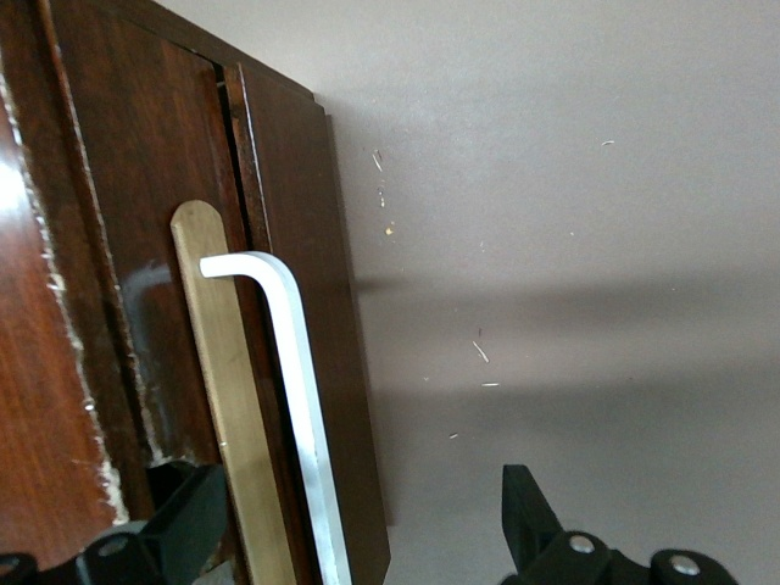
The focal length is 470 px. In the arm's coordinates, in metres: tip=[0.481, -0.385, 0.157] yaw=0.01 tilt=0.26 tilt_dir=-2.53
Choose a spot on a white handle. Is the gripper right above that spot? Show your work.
White handle: pixel (261, 267)
Spot straight below the gripper: (430, 333)
Offset right in the image ~ -0.038 m
Offset up in the image ~ 0.071 m
Image right, in the arm's axes = (cos(yaw), sin(yaw)) = (cos(0.01), sin(0.01)) = (1.000, 0.010)
Image up, in the arm's axes = (-sin(yaw), cos(yaw)) = (-0.010, 1.000)
Move = offset right * image right + offset up * image up = -0.038 * (1.000, 0.010) + 0.071 * (-0.010, 1.000) = (-0.039, 0.071) m
Goal = tip + move = (0.481, -0.385) + (-0.039, 0.071) = (0.442, -0.314) m
Distance to move = sqrt((-0.039)**2 + 0.071**2) = 0.081 m
Lined up (within 0.02 m)? 0.081 >= 0.02, so no
